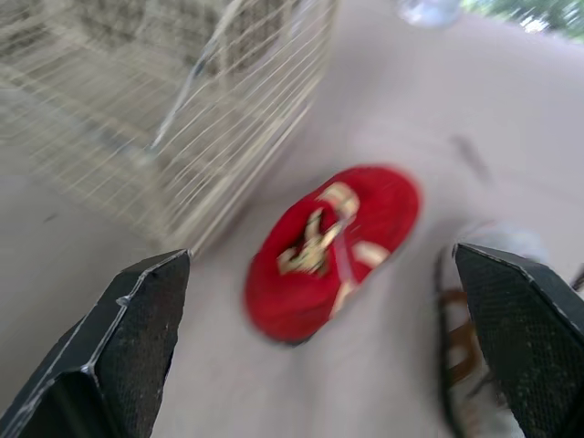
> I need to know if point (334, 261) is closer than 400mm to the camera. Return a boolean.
true
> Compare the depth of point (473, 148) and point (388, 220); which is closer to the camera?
point (388, 220)
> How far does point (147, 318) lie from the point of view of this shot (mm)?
about 74mm
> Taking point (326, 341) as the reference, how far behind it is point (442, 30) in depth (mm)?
about 255mm
